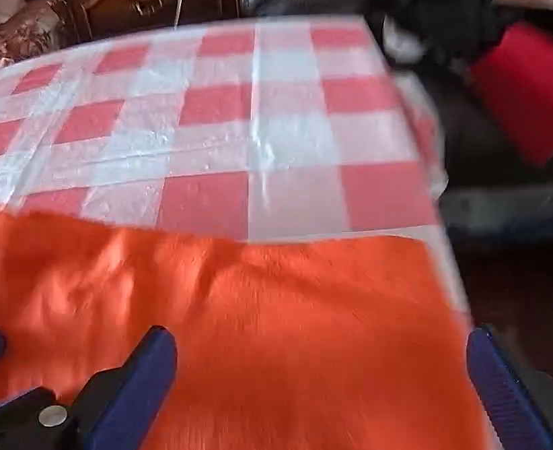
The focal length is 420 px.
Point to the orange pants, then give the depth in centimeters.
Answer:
(253, 348), 15.0 centimeters

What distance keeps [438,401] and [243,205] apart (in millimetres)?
155

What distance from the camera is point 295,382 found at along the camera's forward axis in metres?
0.141

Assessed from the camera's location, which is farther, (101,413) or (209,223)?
(209,223)

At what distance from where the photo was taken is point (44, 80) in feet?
1.256

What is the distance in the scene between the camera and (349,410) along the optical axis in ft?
0.432

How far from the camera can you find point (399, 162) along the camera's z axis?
0.258 meters

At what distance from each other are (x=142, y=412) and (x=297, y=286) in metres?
0.084

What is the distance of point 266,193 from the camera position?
0.248m

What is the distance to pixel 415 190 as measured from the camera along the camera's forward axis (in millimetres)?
242

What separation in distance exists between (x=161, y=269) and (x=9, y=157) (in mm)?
238

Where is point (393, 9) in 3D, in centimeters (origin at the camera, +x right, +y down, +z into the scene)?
(17.7, -34.0, 56.7)

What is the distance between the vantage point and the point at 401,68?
56.4 cm

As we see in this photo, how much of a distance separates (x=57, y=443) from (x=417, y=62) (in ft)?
2.108

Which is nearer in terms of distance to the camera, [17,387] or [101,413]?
[101,413]

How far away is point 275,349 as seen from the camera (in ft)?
0.487

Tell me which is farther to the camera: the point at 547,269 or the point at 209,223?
the point at 547,269

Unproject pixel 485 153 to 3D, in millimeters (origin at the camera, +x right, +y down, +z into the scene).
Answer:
(323, -112, 578)
